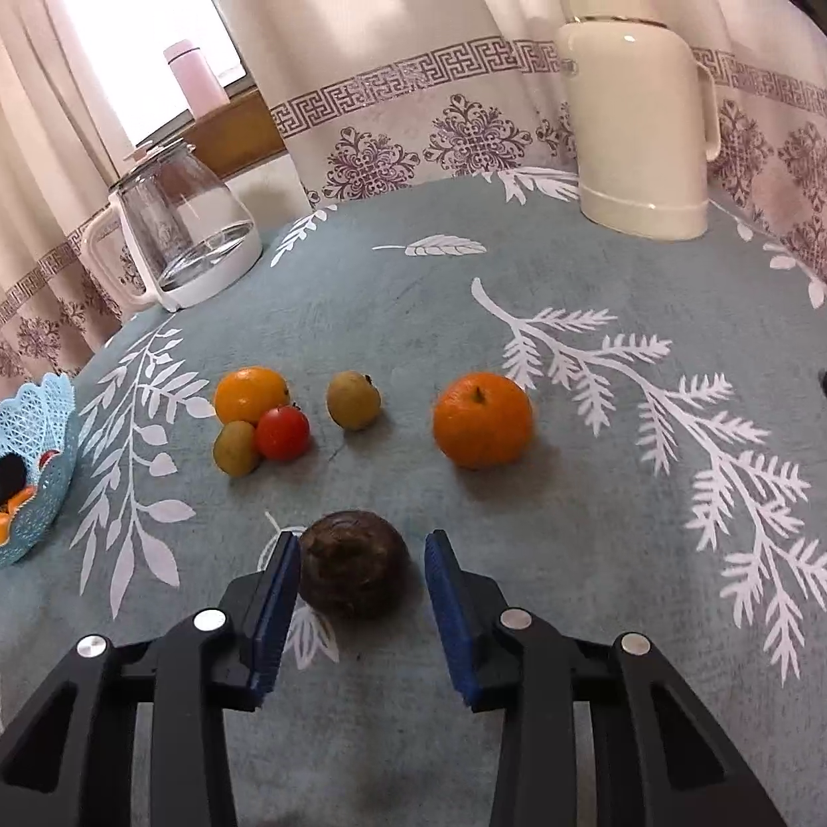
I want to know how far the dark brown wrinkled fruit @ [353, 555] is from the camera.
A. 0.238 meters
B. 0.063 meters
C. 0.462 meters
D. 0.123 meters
D
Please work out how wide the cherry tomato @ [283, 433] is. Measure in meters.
0.027 meters.
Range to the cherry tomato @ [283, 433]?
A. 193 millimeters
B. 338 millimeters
A
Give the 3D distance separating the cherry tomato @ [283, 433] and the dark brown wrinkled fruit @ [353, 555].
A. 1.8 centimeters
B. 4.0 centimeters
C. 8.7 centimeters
C
